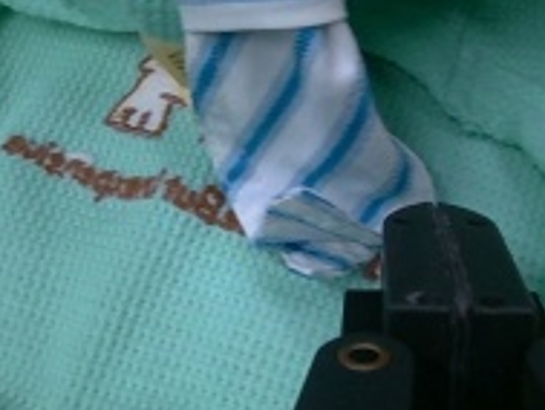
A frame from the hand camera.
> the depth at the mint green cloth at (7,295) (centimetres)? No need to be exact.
14 cm
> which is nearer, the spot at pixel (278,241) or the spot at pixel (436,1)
the spot at pixel (278,241)
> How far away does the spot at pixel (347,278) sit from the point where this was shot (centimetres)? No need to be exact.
12 cm
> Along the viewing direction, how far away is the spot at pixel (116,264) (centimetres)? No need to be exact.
14 cm
